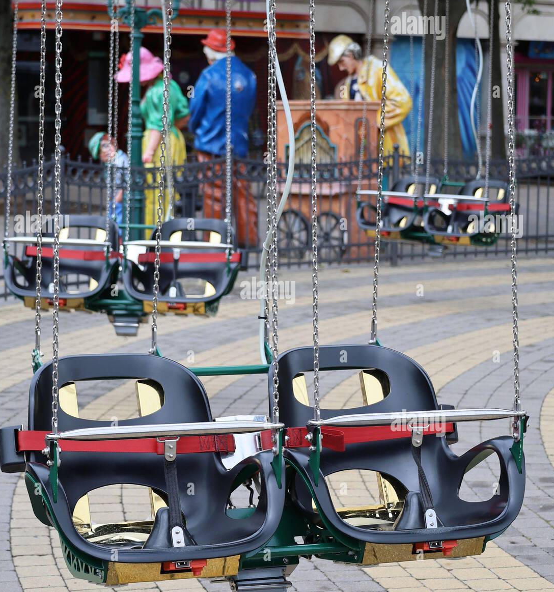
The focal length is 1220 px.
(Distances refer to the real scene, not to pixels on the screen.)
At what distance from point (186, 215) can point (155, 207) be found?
2.58 ft

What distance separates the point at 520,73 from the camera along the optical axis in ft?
114

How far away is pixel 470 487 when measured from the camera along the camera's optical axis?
611 cm

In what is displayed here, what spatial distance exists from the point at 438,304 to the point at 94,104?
18.7m

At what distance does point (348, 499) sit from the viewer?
588 centimetres

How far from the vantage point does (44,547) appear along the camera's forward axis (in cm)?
513

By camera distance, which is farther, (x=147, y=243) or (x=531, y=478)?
(x=147, y=243)

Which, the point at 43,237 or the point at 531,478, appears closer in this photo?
the point at 531,478

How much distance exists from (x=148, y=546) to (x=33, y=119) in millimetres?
26236

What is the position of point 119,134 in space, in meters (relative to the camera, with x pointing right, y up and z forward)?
(-3.39, 3.47, 26.31)

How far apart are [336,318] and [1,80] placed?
13.1m

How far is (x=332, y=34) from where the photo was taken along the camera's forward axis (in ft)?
101

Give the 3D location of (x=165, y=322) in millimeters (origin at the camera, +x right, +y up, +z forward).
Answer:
(-1029, -244, 11240)

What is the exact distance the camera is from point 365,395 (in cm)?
448

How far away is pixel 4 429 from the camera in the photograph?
148 inches

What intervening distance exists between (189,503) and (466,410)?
94 centimetres

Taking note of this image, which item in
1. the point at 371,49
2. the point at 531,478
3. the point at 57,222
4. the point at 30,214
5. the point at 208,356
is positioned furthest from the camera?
the point at 371,49

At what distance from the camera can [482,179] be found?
39.7ft

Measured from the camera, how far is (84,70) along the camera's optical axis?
95.6ft

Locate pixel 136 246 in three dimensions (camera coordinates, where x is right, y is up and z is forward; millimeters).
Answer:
(-945, 336, 8233)

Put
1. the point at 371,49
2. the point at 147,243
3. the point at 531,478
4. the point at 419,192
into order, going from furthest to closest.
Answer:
1. the point at 371,49
2. the point at 419,192
3. the point at 147,243
4. the point at 531,478

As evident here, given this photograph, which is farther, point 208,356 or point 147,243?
point 208,356

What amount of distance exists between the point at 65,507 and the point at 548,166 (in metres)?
14.2
